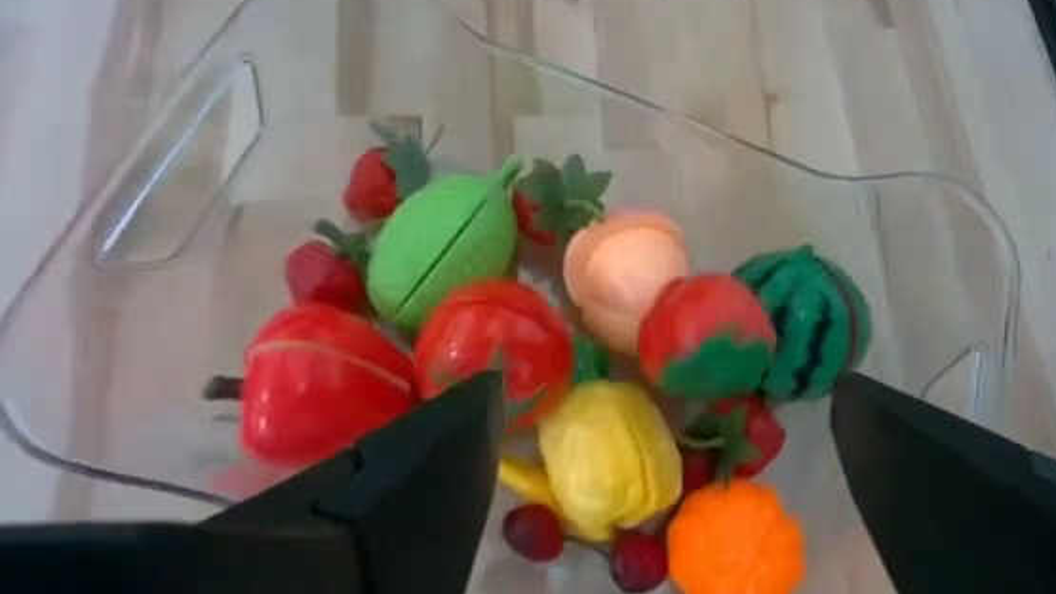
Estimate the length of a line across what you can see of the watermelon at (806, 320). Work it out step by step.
True size ≈ 5.8 cm
Endpoints: (793, 249), (822, 397)
Size in pixels = sqrt((822 - 793)^2 + (397 - 249)^2) = 151 px
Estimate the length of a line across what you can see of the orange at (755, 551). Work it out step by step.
True size ≈ 5.0 cm
Endpoints: (669, 557), (804, 549)
Size in pixels = sqrt((804 - 669)^2 + (557 - 549)^2) = 135 px
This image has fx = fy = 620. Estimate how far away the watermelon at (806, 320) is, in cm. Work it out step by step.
Distance = focal length * true size / size in pixels = 620 * 5.8 / 151 = 23.8 cm
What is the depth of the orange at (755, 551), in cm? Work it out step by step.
Distance = focal length * true size / size in pixels = 620 * 5.0 / 135 = 23.0 cm
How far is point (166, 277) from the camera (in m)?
0.26
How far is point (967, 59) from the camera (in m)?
0.36
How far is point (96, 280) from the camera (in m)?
0.25
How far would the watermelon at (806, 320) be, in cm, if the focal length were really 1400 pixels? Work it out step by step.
Distance = focal length * true size / size in pixels = 1400 * 5.8 / 151 = 53.8 cm
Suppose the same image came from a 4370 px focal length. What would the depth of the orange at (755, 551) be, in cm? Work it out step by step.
Distance = focal length * true size / size in pixels = 4370 * 5.0 / 135 = 161.9 cm
